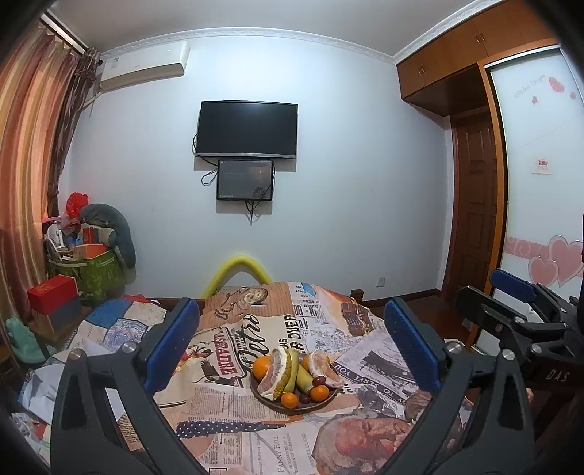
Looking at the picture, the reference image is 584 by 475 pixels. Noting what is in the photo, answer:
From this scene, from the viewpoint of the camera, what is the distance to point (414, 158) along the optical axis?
1835 millimetres

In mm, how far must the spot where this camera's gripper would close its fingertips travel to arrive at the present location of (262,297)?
720

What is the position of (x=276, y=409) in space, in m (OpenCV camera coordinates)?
(-0.032, 0.335, 0.337)

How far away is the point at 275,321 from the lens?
2.280 ft

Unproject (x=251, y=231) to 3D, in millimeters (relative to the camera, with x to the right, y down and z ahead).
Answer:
(-307, -31, 1642)

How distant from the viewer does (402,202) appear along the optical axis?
6.155 ft

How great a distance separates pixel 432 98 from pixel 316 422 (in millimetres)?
2382

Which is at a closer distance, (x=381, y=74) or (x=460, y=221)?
(x=381, y=74)

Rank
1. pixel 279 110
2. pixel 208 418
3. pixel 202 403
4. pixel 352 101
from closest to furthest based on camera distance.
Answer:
pixel 208 418 < pixel 202 403 < pixel 279 110 < pixel 352 101

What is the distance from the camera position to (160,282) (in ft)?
5.051

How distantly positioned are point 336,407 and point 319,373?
85 mm

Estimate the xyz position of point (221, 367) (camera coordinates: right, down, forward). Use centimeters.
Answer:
(-16.6, 30.6, 44.1)

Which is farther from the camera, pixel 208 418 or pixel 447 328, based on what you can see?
pixel 447 328

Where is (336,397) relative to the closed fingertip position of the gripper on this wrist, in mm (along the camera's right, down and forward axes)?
(90, 297, 237)

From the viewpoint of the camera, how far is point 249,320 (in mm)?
670

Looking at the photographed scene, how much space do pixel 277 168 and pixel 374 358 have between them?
1.414 metres

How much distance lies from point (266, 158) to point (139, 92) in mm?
1301

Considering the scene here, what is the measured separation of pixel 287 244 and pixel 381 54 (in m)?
2.071

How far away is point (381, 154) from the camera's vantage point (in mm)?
1759

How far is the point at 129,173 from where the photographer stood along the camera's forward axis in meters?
1.360

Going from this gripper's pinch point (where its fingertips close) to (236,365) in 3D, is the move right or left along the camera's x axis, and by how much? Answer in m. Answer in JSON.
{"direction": "left", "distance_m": 0.135}

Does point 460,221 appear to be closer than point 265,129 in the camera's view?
No

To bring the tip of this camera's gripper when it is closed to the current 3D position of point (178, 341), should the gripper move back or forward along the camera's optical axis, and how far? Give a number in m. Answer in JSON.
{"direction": "back", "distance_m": 0.050}

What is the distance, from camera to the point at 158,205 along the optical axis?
1.457 meters

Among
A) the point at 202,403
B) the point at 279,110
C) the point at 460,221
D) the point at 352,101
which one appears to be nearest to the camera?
the point at 202,403

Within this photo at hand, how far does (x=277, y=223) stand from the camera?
1672 mm

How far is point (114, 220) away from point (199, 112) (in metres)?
1.006
